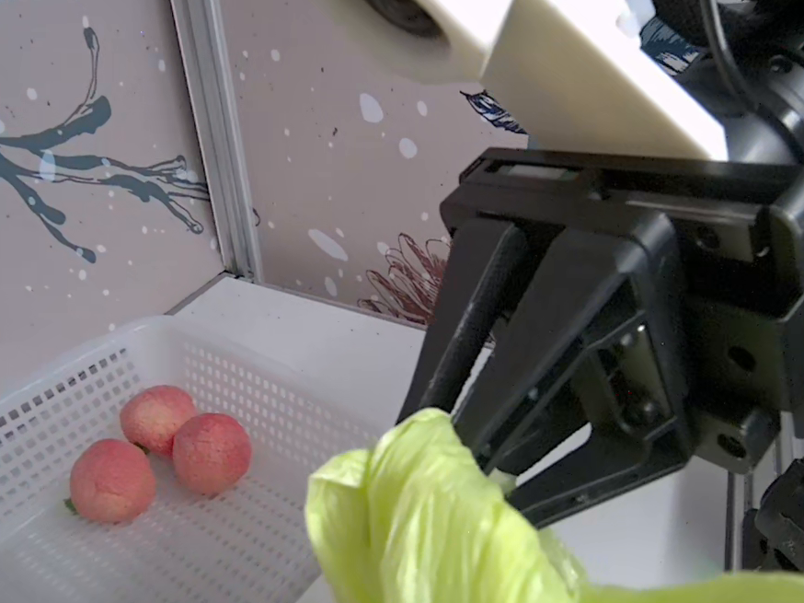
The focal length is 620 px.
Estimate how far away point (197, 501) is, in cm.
57.5
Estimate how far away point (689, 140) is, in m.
0.13
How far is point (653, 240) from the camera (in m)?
0.13
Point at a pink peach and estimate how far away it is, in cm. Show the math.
Pixel: (212, 447)
Edges: (194, 418), (228, 488)
Apparent size = sqrt((228 - 194)^2 + (488 - 418)^2) = 78 px
Real size: about 6.6 cm
Distance = focal length * real size / apparent size = 620 * 6.6 / 78 = 52.5 cm
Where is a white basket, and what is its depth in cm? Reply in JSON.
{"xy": [151, 600], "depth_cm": 49.9}
